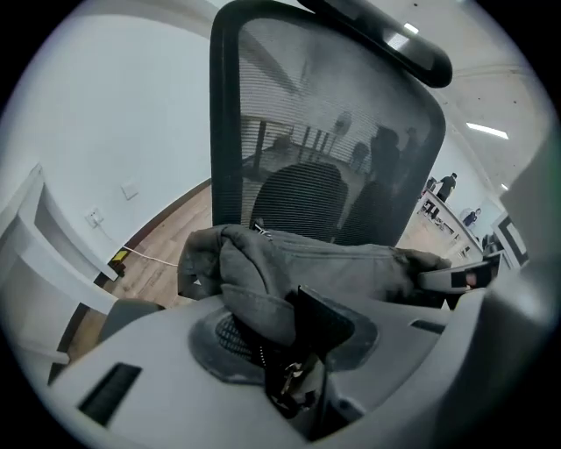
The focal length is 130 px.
- Can you estimate how far the surface at (263, 133) is from the surface at (257, 207)?
- Roughly 10.3cm.
- I want to know how far the surface at (398, 175) is from the surface at (252, 128).
- Roughly 28.9cm.
- Depth reading at the surface at (398, 175)?
- Roughly 21.1cm.
- depth of the surface at (374, 146)
- Roughly 18.4cm.
- How far are the surface at (169, 181) and the surface at (374, 146) from each other?
- Roughly 114.6cm.
- For this image, determine the depth of the surface at (169, 181).
- Roughly 77.3cm.
- Depth-wise, which is further back, the surface at (352, 240) or the surface at (252, 128)?
- The surface at (352, 240).
- For this image, determine the depth of the surface at (257, 207).
- Roughly 19.7cm.
